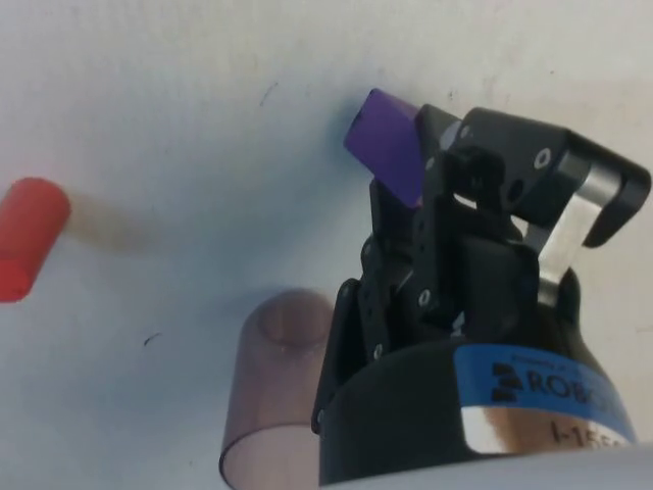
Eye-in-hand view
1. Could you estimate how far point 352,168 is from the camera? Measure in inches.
12 inches or so.
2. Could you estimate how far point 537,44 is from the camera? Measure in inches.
10 inches or so.
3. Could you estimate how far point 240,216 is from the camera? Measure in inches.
12 inches or so.
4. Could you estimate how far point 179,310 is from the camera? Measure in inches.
14 inches or so.
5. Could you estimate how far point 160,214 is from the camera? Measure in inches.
12 inches or so.
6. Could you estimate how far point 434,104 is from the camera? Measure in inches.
11 inches or so.
